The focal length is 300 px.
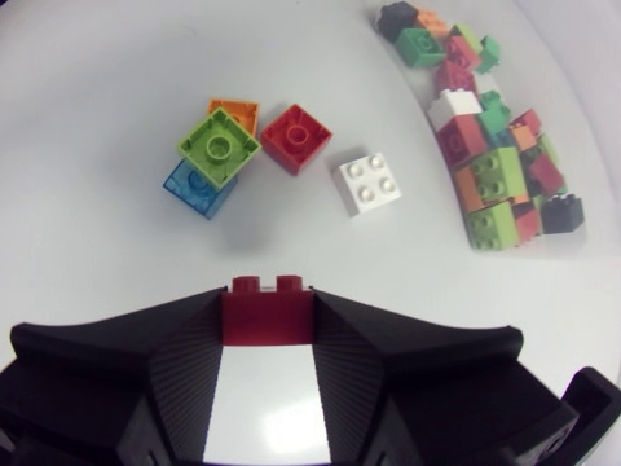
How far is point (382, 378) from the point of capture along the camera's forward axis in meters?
0.043

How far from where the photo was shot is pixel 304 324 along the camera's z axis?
9.8 centimetres

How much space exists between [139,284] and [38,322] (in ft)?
0.330

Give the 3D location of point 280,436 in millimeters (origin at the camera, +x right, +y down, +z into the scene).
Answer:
(-15, 137, 163)

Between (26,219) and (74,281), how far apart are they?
0.236ft

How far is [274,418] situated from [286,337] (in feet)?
0.359

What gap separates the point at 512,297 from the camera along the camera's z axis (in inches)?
8.24

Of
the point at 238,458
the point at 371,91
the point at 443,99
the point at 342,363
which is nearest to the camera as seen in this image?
the point at 342,363

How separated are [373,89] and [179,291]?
0.669 ft

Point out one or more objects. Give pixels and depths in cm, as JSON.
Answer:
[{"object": "lime green square brick", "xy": [219, 146], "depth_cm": 15.0}, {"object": "white two-by-two", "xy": [368, 184], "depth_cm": 17.6}, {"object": "dark red brick", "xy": [267, 315], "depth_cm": 9.6}, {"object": "red two-by-two", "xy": [296, 136], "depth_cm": 17.8}]

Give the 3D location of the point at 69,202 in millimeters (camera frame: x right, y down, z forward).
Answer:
(-170, -20, 157)

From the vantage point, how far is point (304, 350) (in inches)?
6.86

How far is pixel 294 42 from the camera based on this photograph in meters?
0.206

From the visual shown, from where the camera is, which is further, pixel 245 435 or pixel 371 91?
pixel 371 91

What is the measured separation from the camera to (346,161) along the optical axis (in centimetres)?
19.6

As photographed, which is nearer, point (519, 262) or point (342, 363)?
point (342, 363)

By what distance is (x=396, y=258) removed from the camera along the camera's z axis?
193 mm

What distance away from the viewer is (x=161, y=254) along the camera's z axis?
0.545 ft
